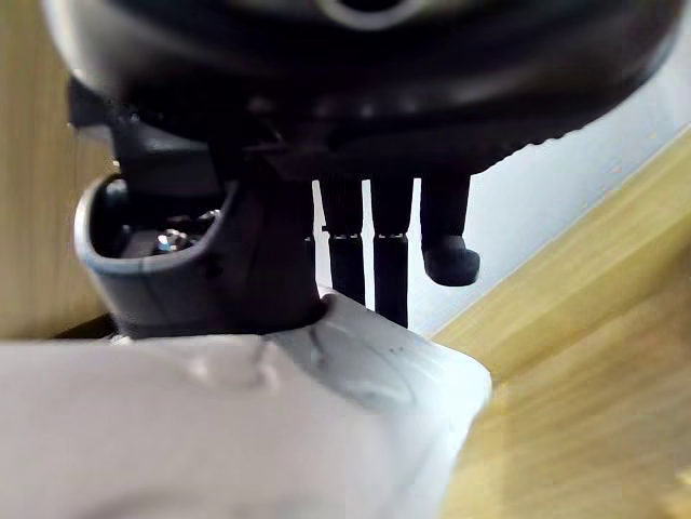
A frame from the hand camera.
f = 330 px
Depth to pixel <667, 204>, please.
18 cm

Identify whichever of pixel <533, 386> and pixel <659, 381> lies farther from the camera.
pixel <533, 386>

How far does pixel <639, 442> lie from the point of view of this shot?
15 cm

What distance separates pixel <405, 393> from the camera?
6 cm

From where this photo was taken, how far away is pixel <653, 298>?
19 cm

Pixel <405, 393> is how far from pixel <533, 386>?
23 cm

